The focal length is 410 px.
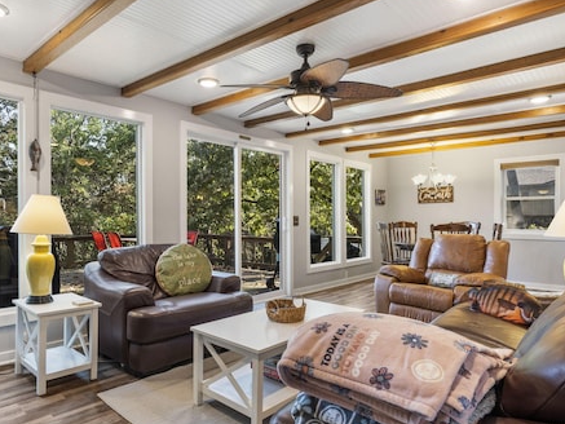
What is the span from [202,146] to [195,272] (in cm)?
180

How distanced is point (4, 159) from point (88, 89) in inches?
37.9

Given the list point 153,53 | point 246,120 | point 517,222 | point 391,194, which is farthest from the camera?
point 391,194

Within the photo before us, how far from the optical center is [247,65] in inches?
135

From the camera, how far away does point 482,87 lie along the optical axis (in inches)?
161

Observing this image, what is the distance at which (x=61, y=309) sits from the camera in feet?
8.71

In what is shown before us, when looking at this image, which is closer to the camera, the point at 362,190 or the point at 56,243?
the point at 56,243

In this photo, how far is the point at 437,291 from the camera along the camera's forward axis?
387 cm

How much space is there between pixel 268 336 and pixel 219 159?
3135 mm

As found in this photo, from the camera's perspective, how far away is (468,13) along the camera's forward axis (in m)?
2.62

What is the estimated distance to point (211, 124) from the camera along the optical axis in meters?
4.86

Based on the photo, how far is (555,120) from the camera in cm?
562

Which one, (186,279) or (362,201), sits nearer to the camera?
(186,279)

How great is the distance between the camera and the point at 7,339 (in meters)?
3.11

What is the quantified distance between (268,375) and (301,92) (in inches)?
77.4

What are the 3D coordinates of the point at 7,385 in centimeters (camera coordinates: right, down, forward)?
(-188, 119, 268)

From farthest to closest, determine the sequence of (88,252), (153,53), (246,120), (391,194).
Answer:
(391,194) → (246,120) → (88,252) → (153,53)

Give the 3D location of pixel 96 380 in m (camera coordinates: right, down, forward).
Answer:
(-1.32, 1.19, 2.81)

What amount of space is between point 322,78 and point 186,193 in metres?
2.27

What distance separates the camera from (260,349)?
2.14 metres

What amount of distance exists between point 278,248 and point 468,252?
2.54 meters

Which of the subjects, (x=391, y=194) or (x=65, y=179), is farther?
(x=391, y=194)

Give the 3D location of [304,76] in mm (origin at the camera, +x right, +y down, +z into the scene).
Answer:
(144, -925, 2876)
